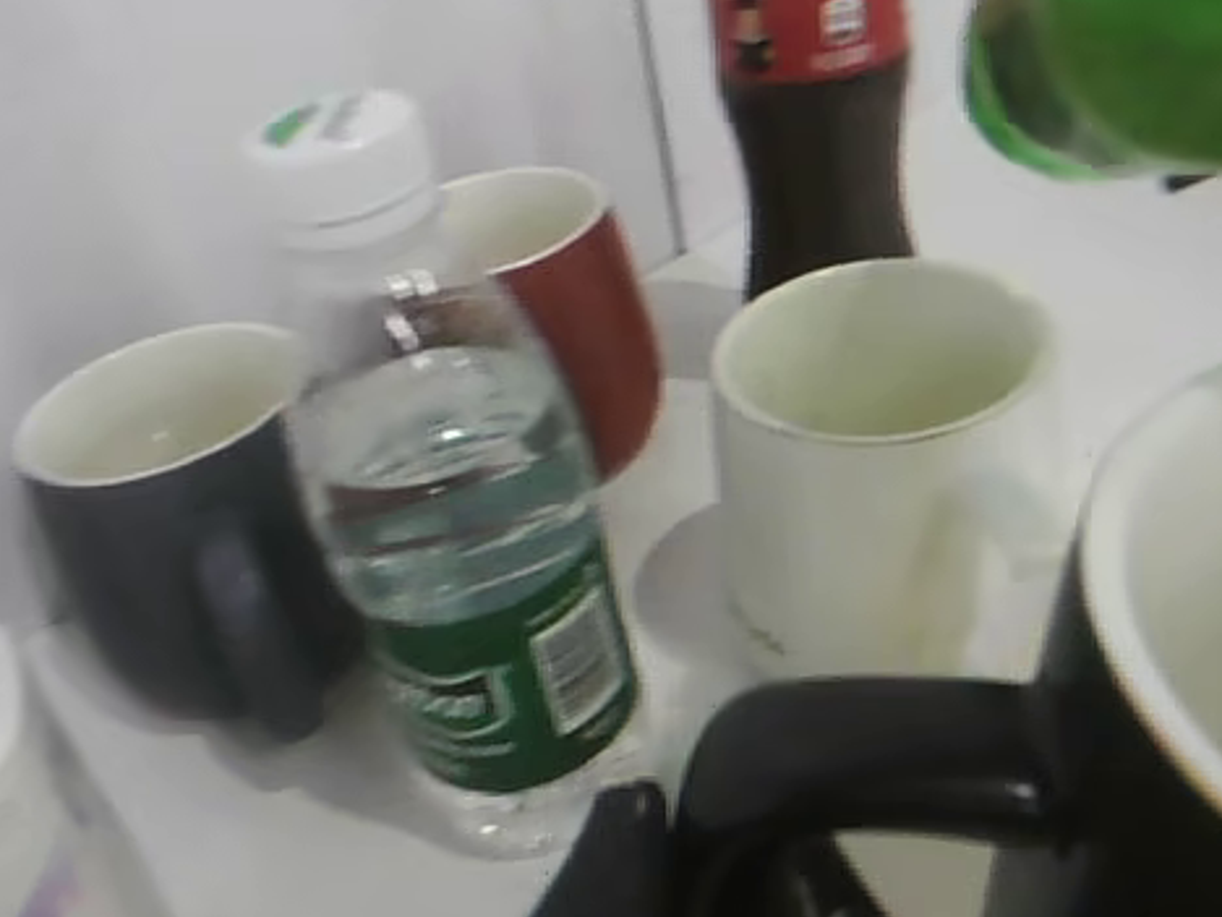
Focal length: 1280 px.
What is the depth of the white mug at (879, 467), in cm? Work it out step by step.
Real size ≈ 7.9 cm
Opposite edges: (715, 470), (1055, 465)
Size in pixels = √((1055 - 715)² + (470 - 465)²) = 340 px
Distance = focal length × real size / size in pixels = 1280 × 7.9 / 340 = 29.7 cm
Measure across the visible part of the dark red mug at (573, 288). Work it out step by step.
Real size ≈ 10.3 cm
Opposite edges: (496, 170), (656, 415)
Size in pixels = √((656 - 496)² + (415 - 170)²) = 293 px
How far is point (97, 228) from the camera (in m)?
0.39
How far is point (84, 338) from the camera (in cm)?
39.9
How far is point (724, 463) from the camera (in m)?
0.31
